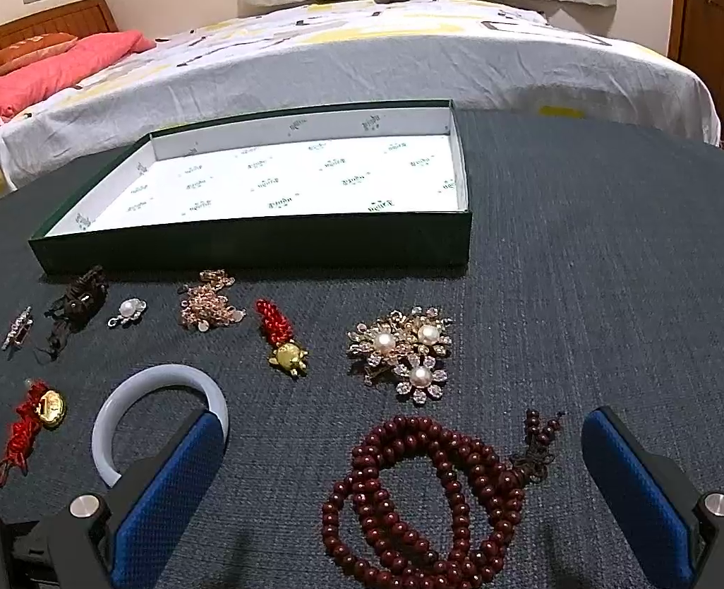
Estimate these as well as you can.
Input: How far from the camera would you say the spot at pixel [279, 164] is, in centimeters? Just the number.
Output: 37.7
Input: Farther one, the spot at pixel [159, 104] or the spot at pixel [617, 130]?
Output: spot at pixel [159, 104]
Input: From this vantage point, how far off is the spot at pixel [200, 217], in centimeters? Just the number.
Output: 31.8
